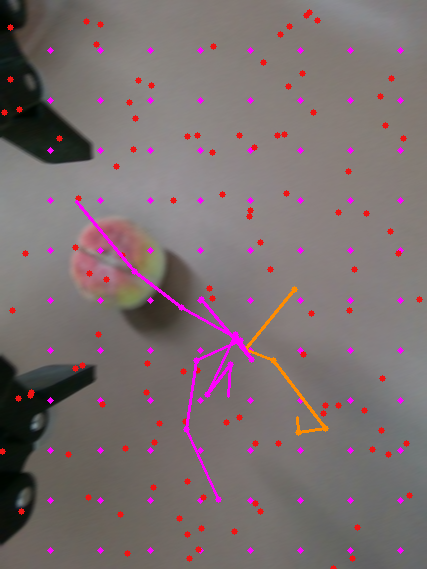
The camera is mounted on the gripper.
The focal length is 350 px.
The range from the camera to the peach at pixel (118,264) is twenty-seven centimetres.
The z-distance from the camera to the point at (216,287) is thirty centimetres.
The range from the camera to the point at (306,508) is twenty-four centimetres.
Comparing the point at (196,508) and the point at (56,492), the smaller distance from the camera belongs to the point at (196,508).
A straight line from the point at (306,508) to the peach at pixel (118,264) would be twenty-two centimetres long.
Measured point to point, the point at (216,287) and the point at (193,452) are thirteen centimetres apart.
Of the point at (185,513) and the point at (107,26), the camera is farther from the point at (107,26).
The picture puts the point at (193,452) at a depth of twenty-seven centimetres.
